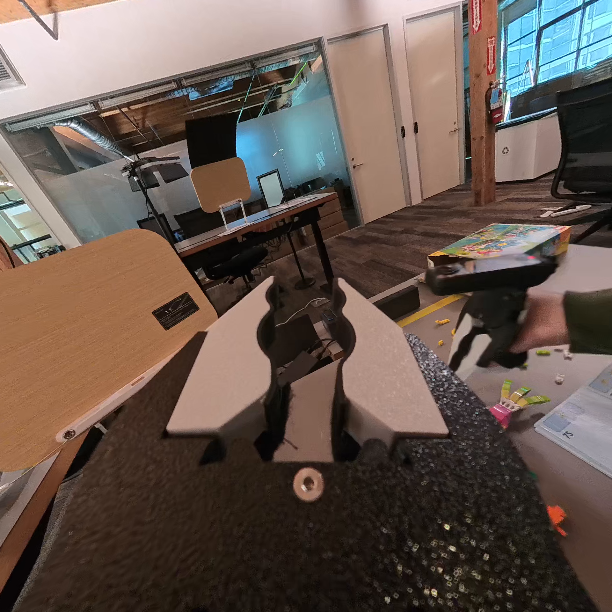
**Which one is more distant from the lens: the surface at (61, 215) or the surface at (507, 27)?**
The surface at (507, 27).

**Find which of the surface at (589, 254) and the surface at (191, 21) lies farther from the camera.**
The surface at (191, 21).

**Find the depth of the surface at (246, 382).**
0.07 m.

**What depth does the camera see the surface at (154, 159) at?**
1.32 m.

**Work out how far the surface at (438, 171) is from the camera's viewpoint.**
4.49 m.

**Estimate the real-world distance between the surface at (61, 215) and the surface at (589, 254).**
4.33 m.

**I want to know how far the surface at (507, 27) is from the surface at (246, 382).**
7.29 m.

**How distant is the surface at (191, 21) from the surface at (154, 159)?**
2.77 m.

